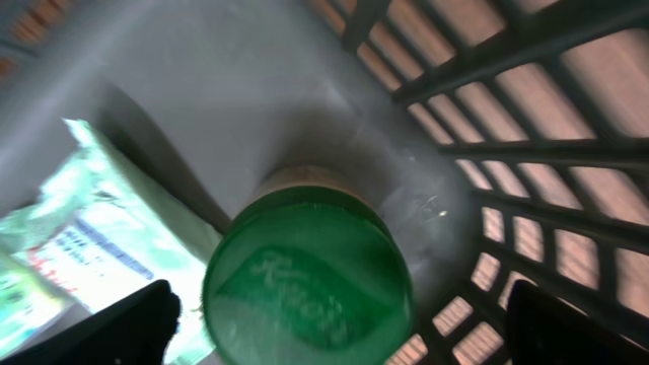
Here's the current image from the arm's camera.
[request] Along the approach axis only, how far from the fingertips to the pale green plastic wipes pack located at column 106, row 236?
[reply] 5.5cm.
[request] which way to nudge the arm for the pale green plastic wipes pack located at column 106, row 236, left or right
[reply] Left.
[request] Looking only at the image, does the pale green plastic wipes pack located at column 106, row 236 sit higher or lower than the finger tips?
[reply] Higher.
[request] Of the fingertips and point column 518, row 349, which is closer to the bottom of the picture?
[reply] Point column 518, row 349.
